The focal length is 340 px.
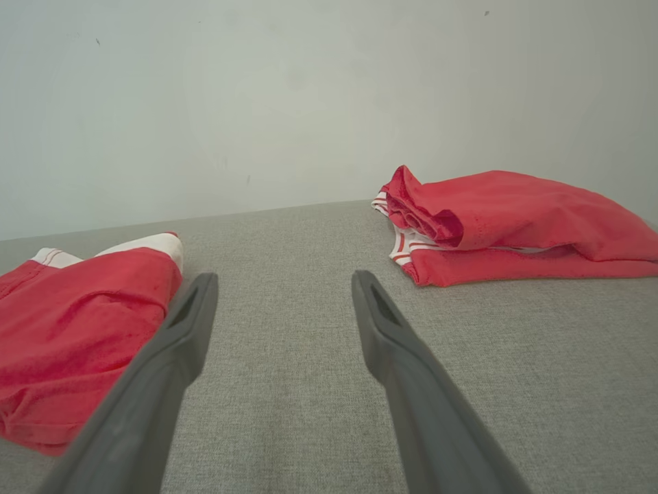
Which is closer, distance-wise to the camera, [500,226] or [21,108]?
[500,226]

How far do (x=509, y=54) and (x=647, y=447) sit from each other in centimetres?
55.6

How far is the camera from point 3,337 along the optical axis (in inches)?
7.42

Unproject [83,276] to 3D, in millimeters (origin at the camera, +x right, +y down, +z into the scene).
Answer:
(-173, 20, 221)

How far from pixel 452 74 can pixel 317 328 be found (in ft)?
1.62

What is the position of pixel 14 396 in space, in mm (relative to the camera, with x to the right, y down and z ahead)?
(-166, 78, 155)

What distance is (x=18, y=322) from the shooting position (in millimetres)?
198

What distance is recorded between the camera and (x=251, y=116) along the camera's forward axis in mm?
565

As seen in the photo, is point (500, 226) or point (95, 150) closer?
point (500, 226)

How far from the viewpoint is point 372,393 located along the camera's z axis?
194mm

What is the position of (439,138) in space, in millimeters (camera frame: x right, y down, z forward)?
(182, -181, 597)

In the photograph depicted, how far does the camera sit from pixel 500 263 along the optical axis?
0.900ft

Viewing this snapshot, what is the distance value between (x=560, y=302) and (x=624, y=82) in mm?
520

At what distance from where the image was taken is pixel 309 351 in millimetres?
221

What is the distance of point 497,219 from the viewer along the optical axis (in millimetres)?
260

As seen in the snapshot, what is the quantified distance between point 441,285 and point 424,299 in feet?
0.07

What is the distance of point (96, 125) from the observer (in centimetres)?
55.3

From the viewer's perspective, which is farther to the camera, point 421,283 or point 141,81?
point 141,81

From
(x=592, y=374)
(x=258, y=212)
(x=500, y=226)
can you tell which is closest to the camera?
(x=592, y=374)

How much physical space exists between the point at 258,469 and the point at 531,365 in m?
0.17

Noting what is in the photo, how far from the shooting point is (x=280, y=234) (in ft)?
1.24

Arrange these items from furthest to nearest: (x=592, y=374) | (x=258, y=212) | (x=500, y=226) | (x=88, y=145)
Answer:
(x=88, y=145)
(x=258, y=212)
(x=500, y=226)
(x=592, y=374)

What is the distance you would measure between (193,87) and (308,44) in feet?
0.63
